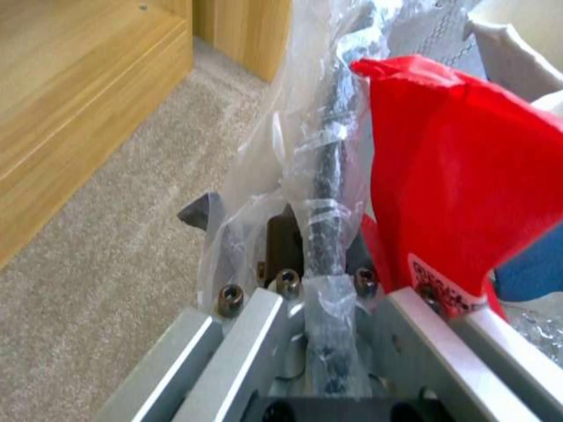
Using depth, how far is the surface at (180,22) from the surface at (80,380)? Use millimetres. Format: JSON
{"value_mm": 450}
What is the depth value of the surface at (417,309)? Use millimetres. Format: JSON
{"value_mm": 80}
hey which is further back, the surface at (182,246) or the surface at (162,40)
Format: JSON
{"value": "surface at (162,40)"}
What margin of depth does the surface at (87,152) have over the surface at (461,364)? Use millimetres. Format: JSON
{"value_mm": 354}
Please report the distance between the lens and the surface at (80,380). Use millimetres. Format: JSON
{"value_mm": 330}
